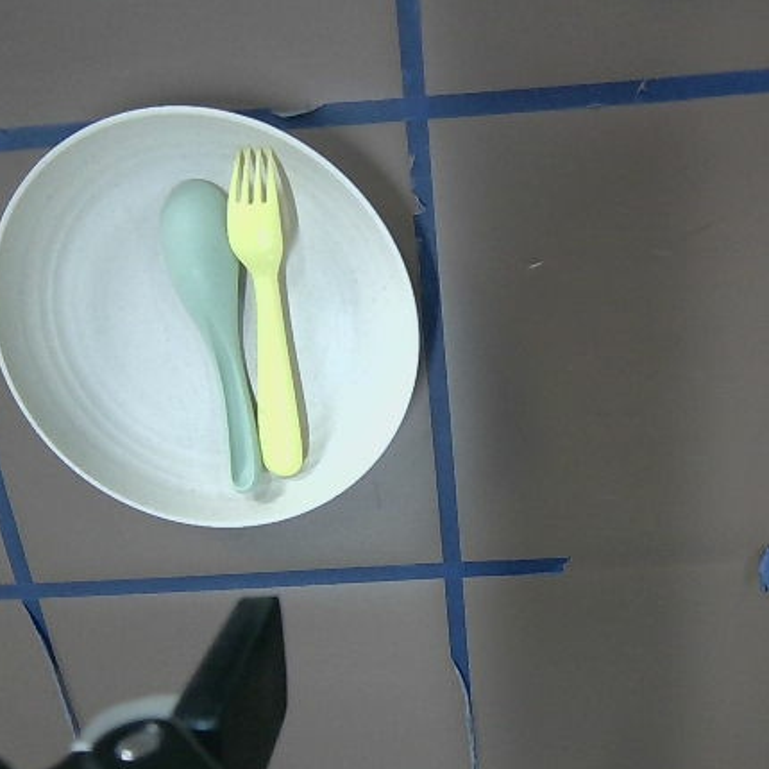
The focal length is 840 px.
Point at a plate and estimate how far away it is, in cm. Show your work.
Location: (83, 342)
Endpoints: (42, 157), (361, 476)
Apparent span = √((361 − 42)² + (476 − 157)²) = 451 px
Physical span ≈ 19.8 cm
Depth = focal length × physical span ÷ apparent span = 840 × 19.8 ÷ 451 = 36.9 cm
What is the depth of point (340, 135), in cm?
37.7
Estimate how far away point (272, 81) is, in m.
0.370
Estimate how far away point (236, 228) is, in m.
0.375
